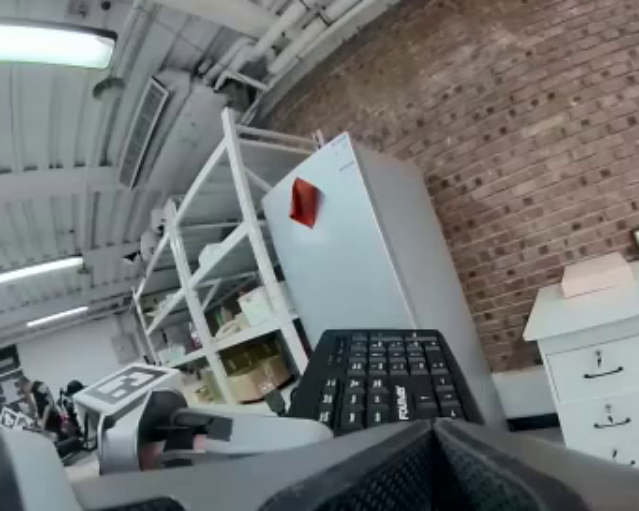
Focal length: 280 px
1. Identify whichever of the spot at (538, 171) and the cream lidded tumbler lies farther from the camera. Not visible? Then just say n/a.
n/a
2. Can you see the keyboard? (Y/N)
Y
